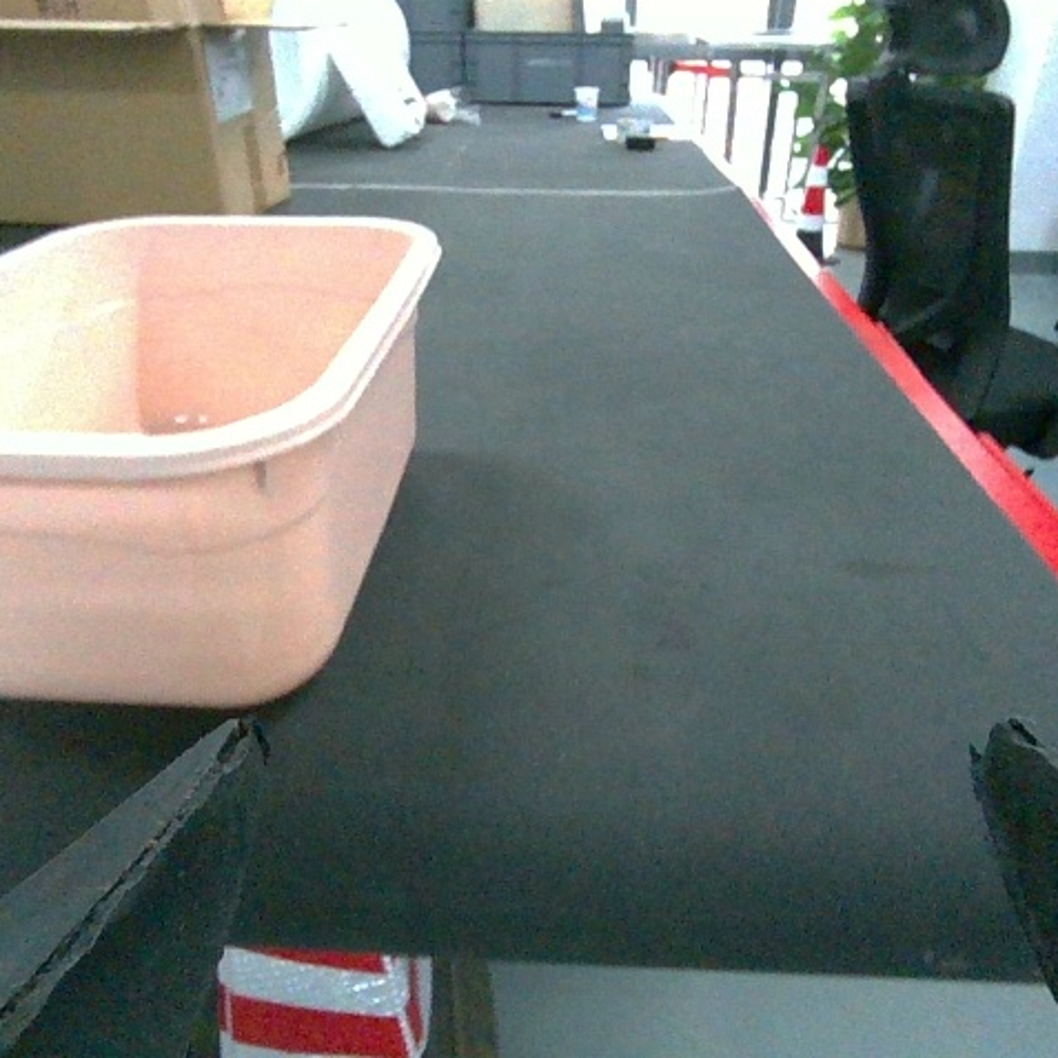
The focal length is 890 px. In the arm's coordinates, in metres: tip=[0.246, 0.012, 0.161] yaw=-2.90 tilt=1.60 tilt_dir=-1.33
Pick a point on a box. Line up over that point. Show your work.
Box: at (123, 529)
Where the gripper would land: below the image
Offset right in the image: about -0.159 m
Offset up in the image: about 0.202 m
Image right, in the arm's axes = (cos(yaw), sin(yaw)) = (cos(-2.90), sin(-2.90)) = (-0.971, -0.239)
Image up, in the arm's axes = (-sin(yaw), cos(yaw)) = (0.239, -0.971)
Move = offset right * image right + offset up * image up = -0.159 * (-0.971, -0.239) + 0.202 * (0.239, -0.971) = (0.203, -0.158) m
New position = tip + move = (0.246, 0.012) + (0.203, -0.158) = (0.449, -0.146) m
Distance to move = sqrt(0.203^2 + (-0.158)^2) = 0.257 m
Lined up to begin with (within 0.02 m)? 0.257 >= 0.02, so no
